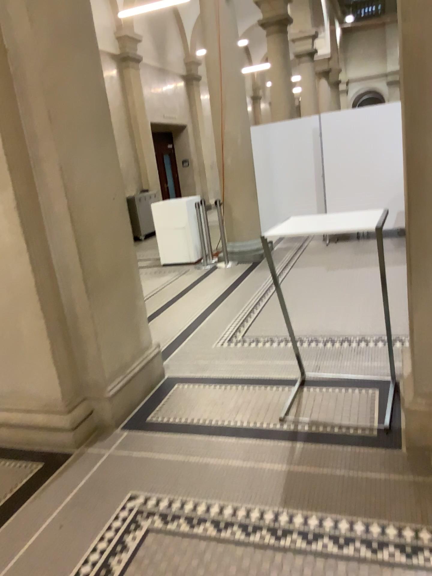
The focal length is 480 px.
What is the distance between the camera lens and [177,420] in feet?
9.64

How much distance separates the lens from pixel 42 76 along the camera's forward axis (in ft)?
8.32

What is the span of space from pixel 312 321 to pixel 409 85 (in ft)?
8.43

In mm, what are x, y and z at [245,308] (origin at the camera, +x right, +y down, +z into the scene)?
(307, 269, 4848)

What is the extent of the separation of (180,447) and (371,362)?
1497 millimetres

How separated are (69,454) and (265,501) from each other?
121cm

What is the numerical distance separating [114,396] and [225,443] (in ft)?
2.59

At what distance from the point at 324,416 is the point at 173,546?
1163mm

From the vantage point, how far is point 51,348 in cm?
275

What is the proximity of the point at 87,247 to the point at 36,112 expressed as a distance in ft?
2.57

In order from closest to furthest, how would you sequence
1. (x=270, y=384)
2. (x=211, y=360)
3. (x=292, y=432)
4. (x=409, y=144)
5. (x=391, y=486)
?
(x=409, y=144) < (x=391, y=486) < (x=292, y=432) < (x=270, y=384) < (x=211, y=360)

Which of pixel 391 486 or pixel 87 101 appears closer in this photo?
pixel 391 486

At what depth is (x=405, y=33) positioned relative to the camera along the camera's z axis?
1.92m

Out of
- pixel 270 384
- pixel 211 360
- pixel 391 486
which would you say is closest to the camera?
pixel 391 486

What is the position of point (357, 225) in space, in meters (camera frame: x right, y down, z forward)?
(0.75, -0.30, 2.50)

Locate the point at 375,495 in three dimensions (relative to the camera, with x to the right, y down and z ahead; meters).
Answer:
(0.71, 0.94, 2.11)

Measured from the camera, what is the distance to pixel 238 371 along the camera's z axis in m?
3.51

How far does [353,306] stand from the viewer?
4.48 m

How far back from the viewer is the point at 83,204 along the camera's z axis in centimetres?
281

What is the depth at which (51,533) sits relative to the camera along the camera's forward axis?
213 cm

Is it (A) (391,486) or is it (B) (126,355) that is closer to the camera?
(A) (391,486)

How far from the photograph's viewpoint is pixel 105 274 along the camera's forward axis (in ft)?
9.84

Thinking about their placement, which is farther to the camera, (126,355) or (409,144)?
(126,355)
